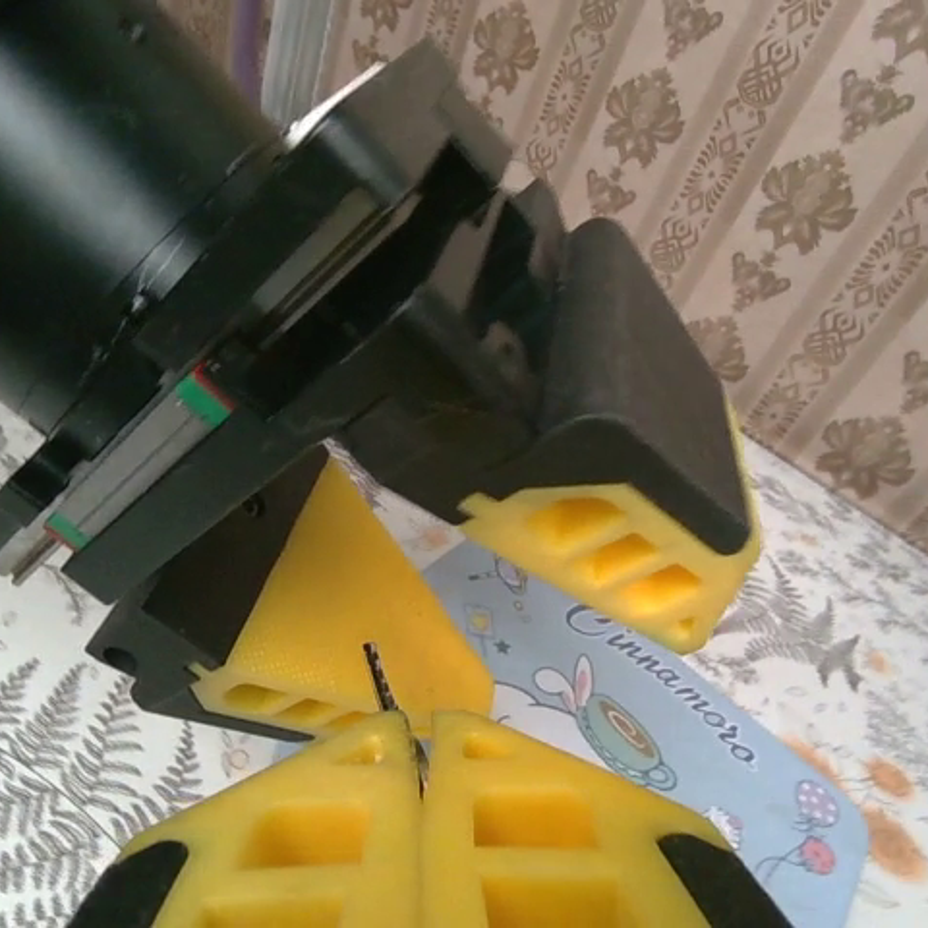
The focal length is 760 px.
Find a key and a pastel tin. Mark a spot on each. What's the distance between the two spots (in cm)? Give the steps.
Key: pixel (381, 683), depth ≈ 13.5 cm
Pastel tin: pixel (666, 764), depth ≈ 25.3 cm
Offset across the image ≈ 11.0 cm
Depth offset = 25.3 - 13.5 = 11.8 cm
Distance = sqrt(offset across the image^2 + depth offset^2) = sqrt(11.0^2 + 11.8^2) = 16.1 cm
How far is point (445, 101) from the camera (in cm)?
8.4
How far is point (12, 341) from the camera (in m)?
0.091
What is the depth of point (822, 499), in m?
0.550
